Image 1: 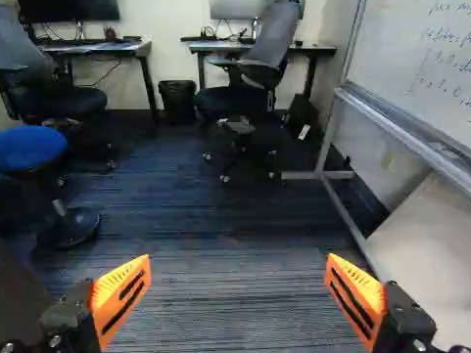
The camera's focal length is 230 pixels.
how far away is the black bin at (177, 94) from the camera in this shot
~2.51m
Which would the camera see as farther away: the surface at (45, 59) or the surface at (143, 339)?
The surface at (45, 59)
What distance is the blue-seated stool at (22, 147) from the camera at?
~0.95m
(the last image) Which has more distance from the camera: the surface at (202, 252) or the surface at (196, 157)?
The surface at (196, 157)
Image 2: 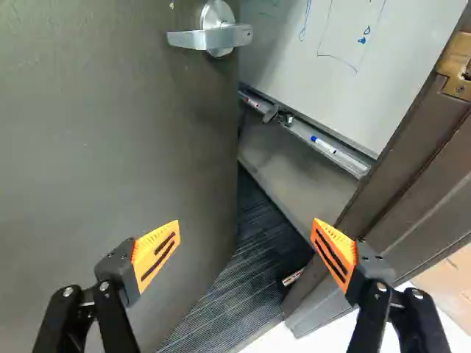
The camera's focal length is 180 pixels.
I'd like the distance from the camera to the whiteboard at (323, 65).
~0.60m
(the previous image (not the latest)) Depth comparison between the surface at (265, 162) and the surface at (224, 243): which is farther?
The surface at (265, 162)
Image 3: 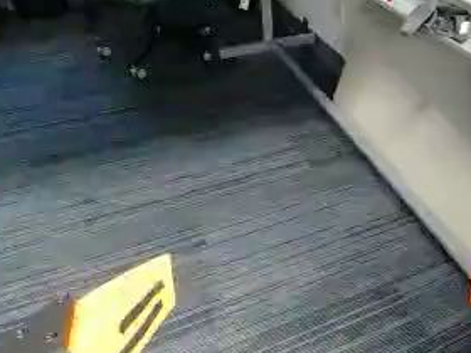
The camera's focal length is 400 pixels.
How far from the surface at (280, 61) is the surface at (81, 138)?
~1.05m
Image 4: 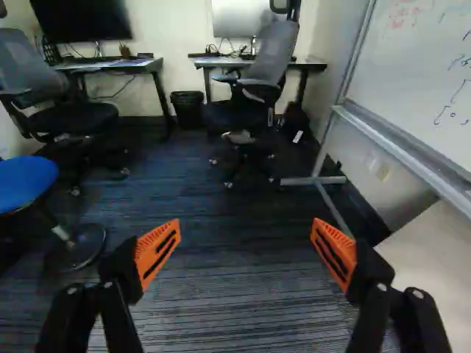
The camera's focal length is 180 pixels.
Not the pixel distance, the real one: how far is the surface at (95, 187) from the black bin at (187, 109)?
~1.27m
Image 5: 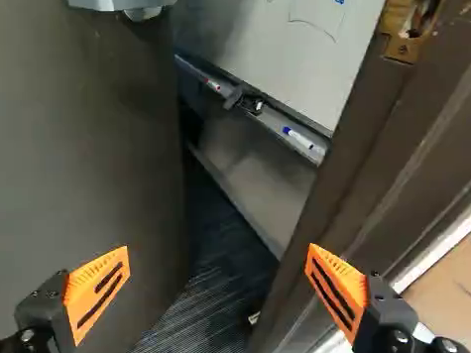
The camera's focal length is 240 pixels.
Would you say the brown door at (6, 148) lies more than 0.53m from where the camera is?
No
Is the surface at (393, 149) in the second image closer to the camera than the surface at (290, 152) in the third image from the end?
Yes
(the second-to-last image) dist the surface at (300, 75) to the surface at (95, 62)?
~2.15m
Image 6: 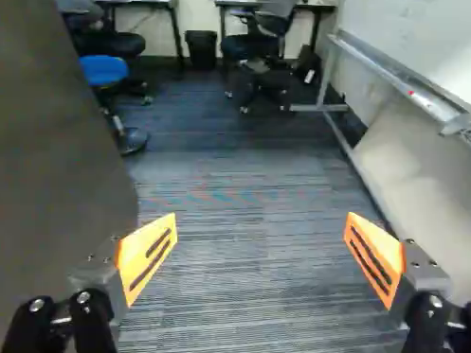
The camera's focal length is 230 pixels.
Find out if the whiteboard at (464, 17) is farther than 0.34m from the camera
Yes
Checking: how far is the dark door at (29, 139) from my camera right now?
~0.55m
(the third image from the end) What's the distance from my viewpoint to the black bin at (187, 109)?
~2.10m
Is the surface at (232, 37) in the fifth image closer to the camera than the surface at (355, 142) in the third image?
Yes
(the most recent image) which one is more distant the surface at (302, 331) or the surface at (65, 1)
The surface at (65, 1)
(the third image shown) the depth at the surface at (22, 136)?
~1.84m
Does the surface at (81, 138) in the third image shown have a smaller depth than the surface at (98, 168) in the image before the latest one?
No
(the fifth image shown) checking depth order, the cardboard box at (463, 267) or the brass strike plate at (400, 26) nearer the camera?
The brass strike plate
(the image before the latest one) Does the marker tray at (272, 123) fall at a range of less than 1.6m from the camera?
Yes
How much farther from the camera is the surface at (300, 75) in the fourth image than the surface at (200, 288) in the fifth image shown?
1.11m
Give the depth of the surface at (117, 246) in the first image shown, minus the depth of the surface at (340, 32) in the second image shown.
0.69m
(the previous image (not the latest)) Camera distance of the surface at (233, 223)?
~1.30m
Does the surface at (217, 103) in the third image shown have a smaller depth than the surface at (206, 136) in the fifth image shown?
No
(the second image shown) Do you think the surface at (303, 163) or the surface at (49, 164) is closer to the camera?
The surface at (49, 164)
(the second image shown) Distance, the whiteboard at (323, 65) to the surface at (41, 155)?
~0.75m
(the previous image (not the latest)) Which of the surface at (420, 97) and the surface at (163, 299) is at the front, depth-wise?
The surface at (420, 97)
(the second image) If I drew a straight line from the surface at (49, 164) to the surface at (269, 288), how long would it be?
~0.97m
